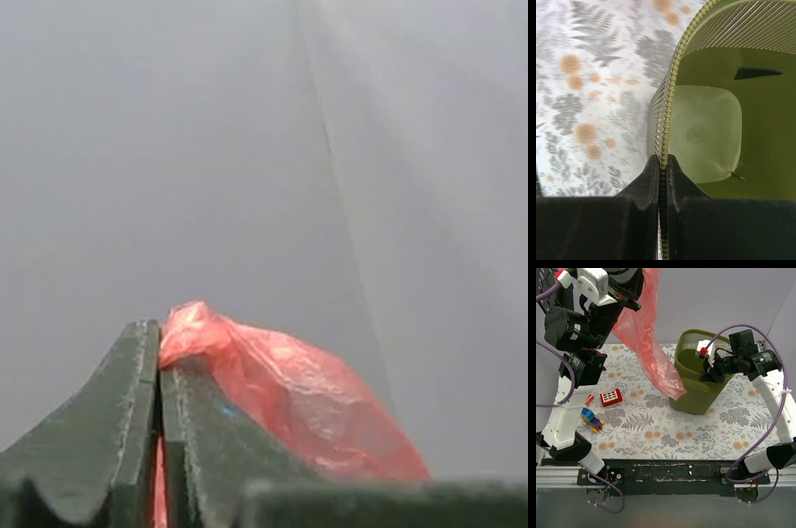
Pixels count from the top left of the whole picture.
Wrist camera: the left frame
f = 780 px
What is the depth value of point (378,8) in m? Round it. 0.85 metres.
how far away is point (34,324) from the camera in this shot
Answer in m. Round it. 0.75 metres.
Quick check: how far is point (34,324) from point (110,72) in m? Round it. 0.27 metres.
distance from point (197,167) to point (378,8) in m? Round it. 0.26 metres.
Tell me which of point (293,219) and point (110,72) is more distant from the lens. Point (293,219).
